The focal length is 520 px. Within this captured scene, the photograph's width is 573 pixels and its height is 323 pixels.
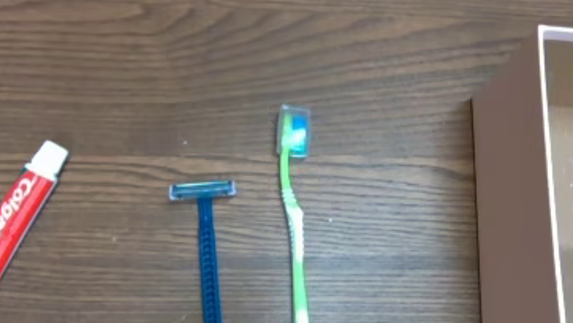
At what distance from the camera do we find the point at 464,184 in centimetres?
37.1

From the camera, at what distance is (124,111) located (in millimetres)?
377

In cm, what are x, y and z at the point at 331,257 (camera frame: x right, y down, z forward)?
(3.2, 6.6, 35.1)

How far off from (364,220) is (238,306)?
0.105 m

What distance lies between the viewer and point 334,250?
1.157ft

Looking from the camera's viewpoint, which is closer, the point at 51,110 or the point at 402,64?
the point at 51,110

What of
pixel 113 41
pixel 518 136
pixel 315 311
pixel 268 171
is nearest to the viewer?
pixel 518 136

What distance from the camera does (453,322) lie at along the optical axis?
1.118ft

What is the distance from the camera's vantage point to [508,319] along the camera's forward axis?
300 millimetres

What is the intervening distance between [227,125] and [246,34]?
0.250ft

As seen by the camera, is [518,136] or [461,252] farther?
[461,252]

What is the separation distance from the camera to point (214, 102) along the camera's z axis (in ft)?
1.254

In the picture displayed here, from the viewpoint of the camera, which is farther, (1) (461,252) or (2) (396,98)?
(2) (396,98)

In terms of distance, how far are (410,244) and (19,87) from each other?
0.299 m

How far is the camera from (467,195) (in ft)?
1.210

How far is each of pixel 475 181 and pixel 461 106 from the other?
0.060 metres

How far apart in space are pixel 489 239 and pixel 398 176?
0.254 feet

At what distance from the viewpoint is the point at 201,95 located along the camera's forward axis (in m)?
0.383

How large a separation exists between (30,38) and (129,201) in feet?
0.478

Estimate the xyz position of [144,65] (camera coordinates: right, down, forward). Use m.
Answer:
(-0.103, -0.070, 0.389)

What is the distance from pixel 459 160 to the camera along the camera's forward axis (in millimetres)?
377

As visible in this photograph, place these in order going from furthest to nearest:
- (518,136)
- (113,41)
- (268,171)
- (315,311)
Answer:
(113,41) → (268,171) → (315,311) → (518,136)

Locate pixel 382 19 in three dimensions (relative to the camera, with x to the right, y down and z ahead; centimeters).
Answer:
(7.7, -11.2, 41.0)
